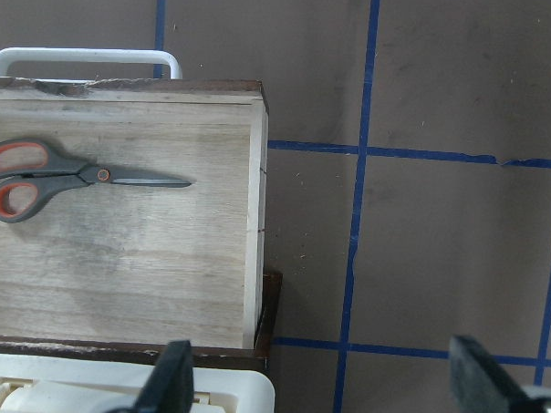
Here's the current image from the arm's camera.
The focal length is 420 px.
Query: How far left or right should I steer the arm to line up with the handle @ 12,55?
A. 255 millimetres right B. 255 millimetres left
Result: B. 255 millimetres left
Query: If the hand keeps moving straight where it points, how far until the fingertips are level with the handle @ 12,55?
A. 382 millimetres B. 225 millimetres C. 133 millimetres D. 78 millimetres
Result: B. 225 millimetres
Query: camera image wise should i go up or down to be aiming at the handle @ 12,55
A. down B. up
Result: B. up
